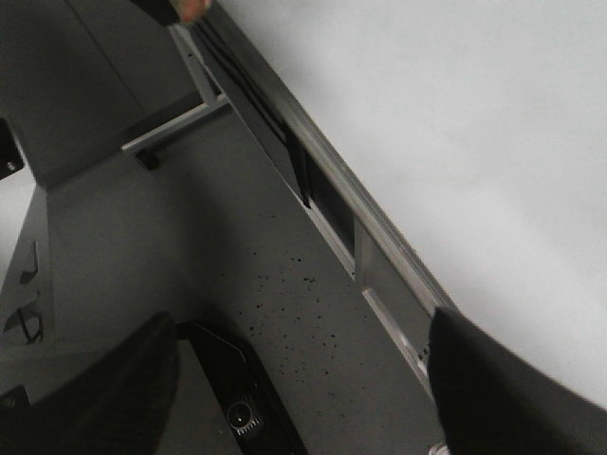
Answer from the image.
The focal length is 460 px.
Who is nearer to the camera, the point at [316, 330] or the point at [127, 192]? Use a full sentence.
Weighing the point at [316, 330] against the point at [127, 192] for camera distance, the nearer is the point at [316, 330].
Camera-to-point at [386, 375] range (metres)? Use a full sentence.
The point at [386, 375] appears at a camera distance of 1.05 m.
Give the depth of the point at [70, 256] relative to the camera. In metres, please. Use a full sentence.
The distance between the lens and the point at [70, 256] is 1.31 m.
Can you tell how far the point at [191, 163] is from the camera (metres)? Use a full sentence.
The camera sees the point at [191, 163] at a depth of 1.37 m.
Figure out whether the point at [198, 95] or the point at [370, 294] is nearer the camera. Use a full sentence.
For the point at [370, 294] versus the point at [198, 95], closer to the camera is the point at [370, 294].
